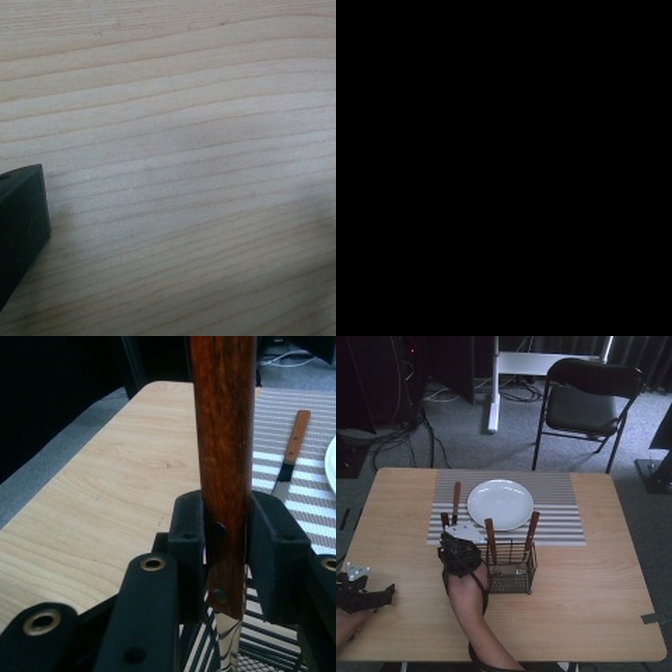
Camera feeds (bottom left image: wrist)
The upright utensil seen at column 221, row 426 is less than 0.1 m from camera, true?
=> Yep
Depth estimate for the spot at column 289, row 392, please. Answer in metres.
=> 0.426 m
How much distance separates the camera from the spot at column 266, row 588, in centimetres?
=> 7.7 cm
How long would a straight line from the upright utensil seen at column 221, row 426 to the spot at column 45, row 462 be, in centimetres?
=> 157.0 cm
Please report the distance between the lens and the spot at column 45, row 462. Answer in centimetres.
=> 151.3 cm
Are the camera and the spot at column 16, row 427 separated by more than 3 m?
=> Nope
